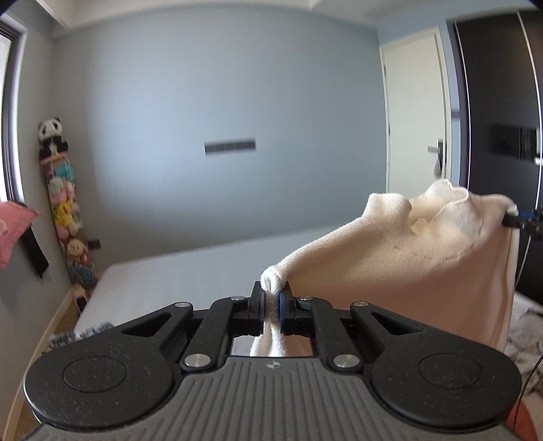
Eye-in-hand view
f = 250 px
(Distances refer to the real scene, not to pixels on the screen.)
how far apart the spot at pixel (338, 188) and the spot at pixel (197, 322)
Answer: About 8.0 feet.
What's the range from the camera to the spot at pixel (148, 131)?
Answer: Its depth is about 5.7 feet.
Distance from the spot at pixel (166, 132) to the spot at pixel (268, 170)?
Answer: It comes to 3.0 feet.
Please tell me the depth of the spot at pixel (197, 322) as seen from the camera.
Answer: 0.3 feet from the camera.
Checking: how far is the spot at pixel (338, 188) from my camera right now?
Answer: Maybe 7.9 feet.
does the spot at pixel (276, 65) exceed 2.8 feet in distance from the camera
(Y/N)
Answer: Y
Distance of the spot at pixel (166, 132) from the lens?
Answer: That's 5.8 feet.
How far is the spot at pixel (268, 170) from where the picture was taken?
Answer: 7.0 feet.
